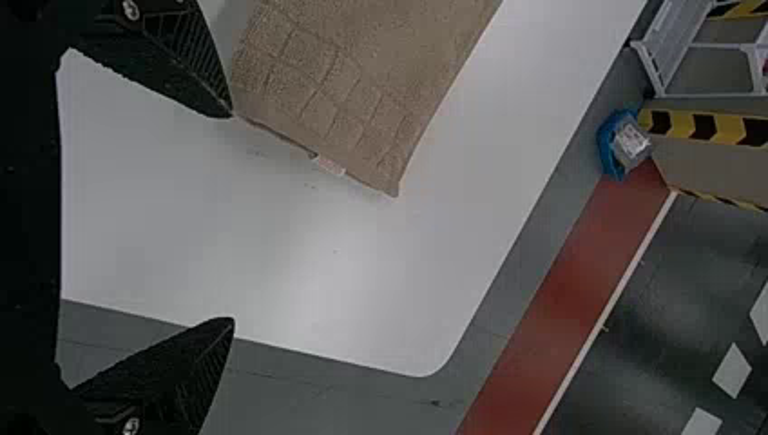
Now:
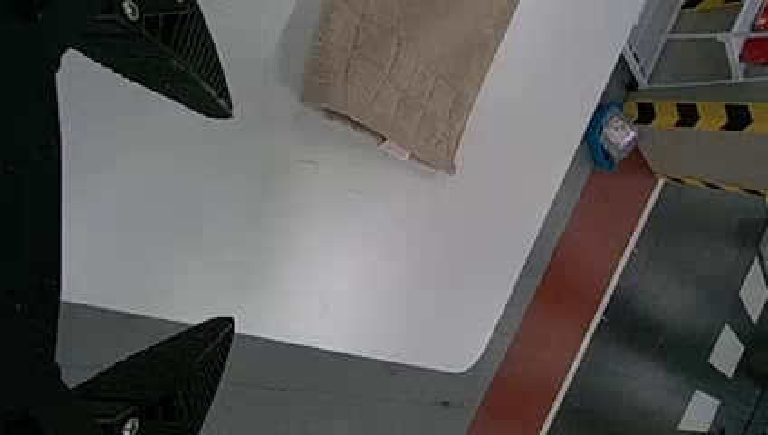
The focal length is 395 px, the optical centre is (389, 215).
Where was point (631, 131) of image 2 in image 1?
[644, 140]
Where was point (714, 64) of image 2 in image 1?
[735, 76]
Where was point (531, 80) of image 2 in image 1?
[511, 82]
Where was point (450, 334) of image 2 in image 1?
[412, 338]
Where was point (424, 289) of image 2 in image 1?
[385, 291]
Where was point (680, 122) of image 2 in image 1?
[695, 134]
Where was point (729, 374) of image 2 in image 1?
[733, 394]
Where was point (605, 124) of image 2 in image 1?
[618, 131]
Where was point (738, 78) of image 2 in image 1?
[760, 92]
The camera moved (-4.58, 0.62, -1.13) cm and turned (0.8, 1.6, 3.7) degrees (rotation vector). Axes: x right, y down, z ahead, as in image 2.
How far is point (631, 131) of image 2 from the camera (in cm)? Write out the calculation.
Same point in image 1: (644, 140)
Lens distortion: small
With the camera's turn undone = (644, 140) rotated by (-0.8, -1.6, -3.7) degrees = (623, 131)
Shift in x = 623 - 631 = -8 px, too small to triangulate
Depth by eye ≈ 192.6 cm
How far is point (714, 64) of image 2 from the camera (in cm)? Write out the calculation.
Same point in image 1: (735, 76)
Lens distortion: small
With the camera's turn undone = (735, 76) rotated by (-0.8, -1.6, -3.7) degrees = (705, 64)
Shift in x = 705 - 714 = -9 px, too small to triangulate
Depth by eye ≈ 185.3 cm
